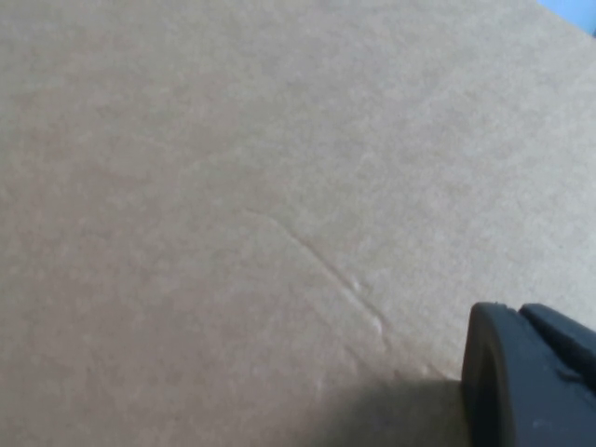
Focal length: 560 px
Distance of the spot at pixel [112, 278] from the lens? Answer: 12.4 cm.
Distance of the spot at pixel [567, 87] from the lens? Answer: 20.1 cm.
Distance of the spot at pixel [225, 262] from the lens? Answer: 13.1 cm.
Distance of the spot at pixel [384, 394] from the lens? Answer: 11.9 cm.
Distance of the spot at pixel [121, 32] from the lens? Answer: 17.6 cm.
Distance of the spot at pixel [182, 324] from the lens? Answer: 12.0 cm.
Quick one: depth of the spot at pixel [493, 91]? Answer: 19.1 cm.
